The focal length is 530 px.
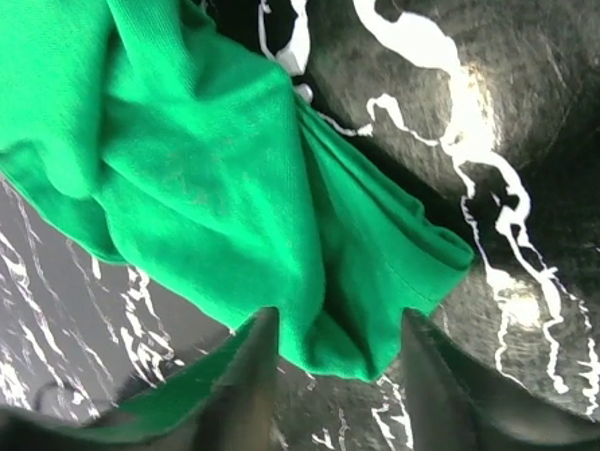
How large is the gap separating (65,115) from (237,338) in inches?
3.48

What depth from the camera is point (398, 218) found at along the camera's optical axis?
15.3 centimetres

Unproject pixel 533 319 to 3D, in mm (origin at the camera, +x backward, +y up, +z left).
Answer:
(-148, -28, -69)

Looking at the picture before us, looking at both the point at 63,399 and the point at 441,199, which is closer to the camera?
the point at 441,199

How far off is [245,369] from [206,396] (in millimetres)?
14

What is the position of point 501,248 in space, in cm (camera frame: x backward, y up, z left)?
(-14.7, -0.6, -5.8)

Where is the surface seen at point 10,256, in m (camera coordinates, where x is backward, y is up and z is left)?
(-0.369, -0.021, 0.194)

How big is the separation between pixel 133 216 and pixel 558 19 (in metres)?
0.159

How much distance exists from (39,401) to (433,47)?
0.453 meters

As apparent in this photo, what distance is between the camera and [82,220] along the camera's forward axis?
235 millimetres

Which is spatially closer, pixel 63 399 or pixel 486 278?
pixel 486 278

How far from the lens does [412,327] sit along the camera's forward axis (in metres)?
0.124

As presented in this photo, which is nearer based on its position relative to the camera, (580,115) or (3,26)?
(580,115)

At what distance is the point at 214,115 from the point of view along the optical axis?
0.159m

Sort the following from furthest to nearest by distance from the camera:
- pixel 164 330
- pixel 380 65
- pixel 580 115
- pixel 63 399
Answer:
pixel 63 399 → pixel 164 330 → pixel 380 65 → pixel 580 115

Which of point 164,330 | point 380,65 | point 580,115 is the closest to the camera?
point 580,115

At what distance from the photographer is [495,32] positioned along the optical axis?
0.419ft

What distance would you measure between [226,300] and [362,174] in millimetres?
63

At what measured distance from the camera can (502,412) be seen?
0.243ft

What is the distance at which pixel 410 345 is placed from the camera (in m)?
0.119

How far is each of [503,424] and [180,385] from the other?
0.178ft

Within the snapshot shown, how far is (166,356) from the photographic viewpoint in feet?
0.953

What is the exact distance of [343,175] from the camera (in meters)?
0.158
